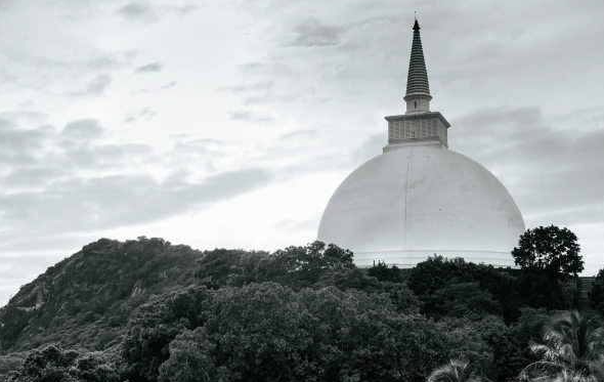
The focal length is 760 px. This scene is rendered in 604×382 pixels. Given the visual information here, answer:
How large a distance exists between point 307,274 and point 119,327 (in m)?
22.6

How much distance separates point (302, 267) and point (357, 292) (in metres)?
10.1

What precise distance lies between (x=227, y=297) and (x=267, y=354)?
3492 mm

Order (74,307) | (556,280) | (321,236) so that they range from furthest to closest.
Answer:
(74,307)
(321,236)
(556,280)

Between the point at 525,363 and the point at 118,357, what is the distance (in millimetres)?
19020

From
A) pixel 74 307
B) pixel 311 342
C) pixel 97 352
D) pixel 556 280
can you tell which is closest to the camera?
pixel 311 342

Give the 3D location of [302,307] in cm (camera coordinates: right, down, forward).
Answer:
(2, 508, 3307)

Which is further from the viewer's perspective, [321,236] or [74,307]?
[74,307]

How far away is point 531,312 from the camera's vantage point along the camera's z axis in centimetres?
4099

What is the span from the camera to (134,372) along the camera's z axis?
33757 mm

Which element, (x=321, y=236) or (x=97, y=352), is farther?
(x=321, y=236)

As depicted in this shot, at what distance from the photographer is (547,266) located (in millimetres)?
46411

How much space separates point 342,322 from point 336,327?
2.23ft

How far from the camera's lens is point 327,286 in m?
41.3

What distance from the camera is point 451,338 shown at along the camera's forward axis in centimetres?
3336

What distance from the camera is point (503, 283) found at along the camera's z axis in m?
46.7

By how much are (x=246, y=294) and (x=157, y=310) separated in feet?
17.7

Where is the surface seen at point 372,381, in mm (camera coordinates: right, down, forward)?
(2899, 7888, 31548)

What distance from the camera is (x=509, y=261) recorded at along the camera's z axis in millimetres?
54059

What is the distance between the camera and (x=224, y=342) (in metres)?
31.2

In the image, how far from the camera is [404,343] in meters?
31.7

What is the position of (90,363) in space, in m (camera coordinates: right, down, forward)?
(-8.99, 7.32, 32.03)

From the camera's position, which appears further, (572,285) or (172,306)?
(572,285)
